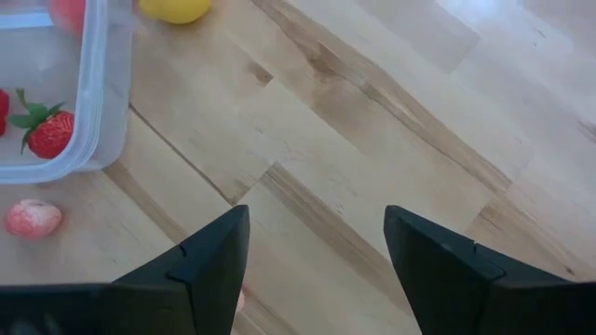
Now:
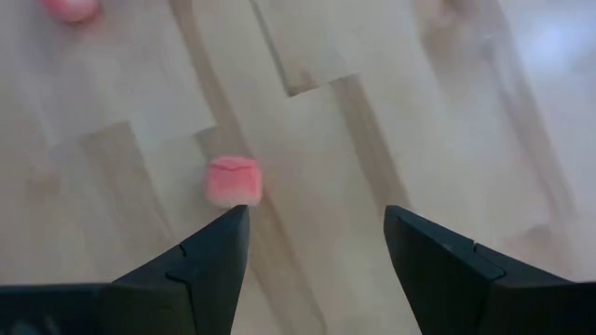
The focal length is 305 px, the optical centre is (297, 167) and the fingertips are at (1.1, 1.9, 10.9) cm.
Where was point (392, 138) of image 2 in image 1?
[327, 197]
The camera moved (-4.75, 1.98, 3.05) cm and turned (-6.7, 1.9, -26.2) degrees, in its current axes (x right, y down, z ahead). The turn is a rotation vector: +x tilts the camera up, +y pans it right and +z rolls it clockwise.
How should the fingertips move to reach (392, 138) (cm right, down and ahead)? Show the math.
In image 1: (327, 197)
Lens distortion: small
Corrected for the turn = (327, 197) rotated by (6.7, -1.9, 26.2) degrees = (309, 170)
Shift in x = 309 - 392 = -83 px
Pixels from centre = 309 - 297 = 12 px
Depth = (focal length * move right - pixels from centre * move ahead) / shift = (305 * (-4.75) - 12 * 3.05) / (-83) = (-1448.75 - 36.6) / (-83) = -1485.35 / (-83) = 17.9 cm
Right of the camera = (x - centre x) * depth / focal length = (392 - 297) * 17.9 / 305 = 5.6 cm
Down from the camera = (y - centre y) * depth / focal length = (138 - 167) * 17.9 / 305 = -1.7 cm
Offset = (right, down, depth) - fingertips = (5.6, -1.7, 17.9) - (1.1, 1.9, 10.9) = (4.5, -3.6, 7.0) cm
Is that point where the fingertips would close? no
